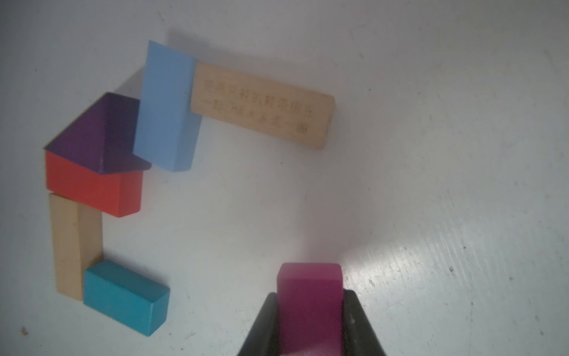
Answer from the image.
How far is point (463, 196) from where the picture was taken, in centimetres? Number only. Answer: 9.8
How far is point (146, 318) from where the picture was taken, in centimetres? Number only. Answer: 13.4
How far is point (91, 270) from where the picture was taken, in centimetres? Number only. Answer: 13.9
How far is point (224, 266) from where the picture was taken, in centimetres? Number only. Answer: 13.2
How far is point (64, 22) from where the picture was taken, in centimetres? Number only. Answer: 12.2
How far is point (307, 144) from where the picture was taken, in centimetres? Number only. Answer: 9.2
